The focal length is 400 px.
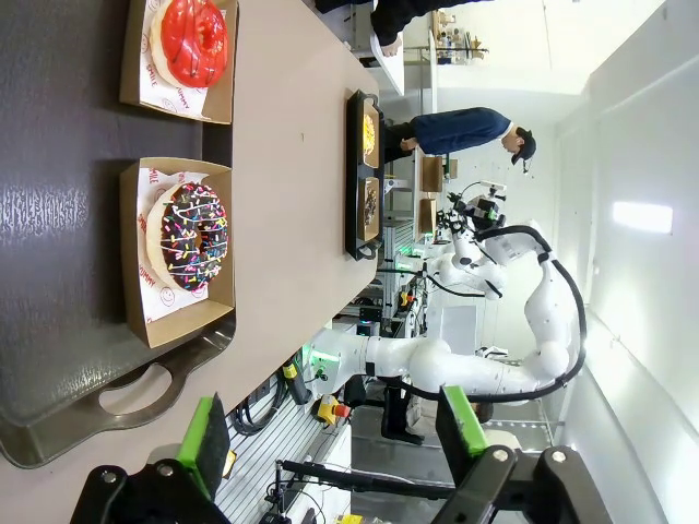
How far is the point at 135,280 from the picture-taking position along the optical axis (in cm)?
27.0

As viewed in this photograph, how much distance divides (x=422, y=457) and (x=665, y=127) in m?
3.862

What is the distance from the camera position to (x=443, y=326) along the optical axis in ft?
9.072

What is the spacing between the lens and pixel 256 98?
464mm

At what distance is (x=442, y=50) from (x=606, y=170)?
2.290 meters

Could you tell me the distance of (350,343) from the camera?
108.7cm

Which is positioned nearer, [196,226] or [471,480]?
[471,480]

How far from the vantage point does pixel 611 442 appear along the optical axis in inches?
104.45

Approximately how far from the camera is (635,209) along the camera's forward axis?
2.681 m

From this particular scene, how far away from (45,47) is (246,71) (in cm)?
28.1

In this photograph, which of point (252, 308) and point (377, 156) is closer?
point (252, 308)

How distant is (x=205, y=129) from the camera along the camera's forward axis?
1.204 ft

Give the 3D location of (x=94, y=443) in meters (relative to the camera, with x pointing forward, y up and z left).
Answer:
(0.248, -0.141, 0.203)

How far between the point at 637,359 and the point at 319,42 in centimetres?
321.9

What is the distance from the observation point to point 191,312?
13.63 inches

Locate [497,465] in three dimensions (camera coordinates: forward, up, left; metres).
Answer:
(0.087, -0.051, -0.038)

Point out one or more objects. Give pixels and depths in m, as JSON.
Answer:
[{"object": "sprinkled donut", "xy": [194, 241], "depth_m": 0.313}]

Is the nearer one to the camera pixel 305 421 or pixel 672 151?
pixel 305 421
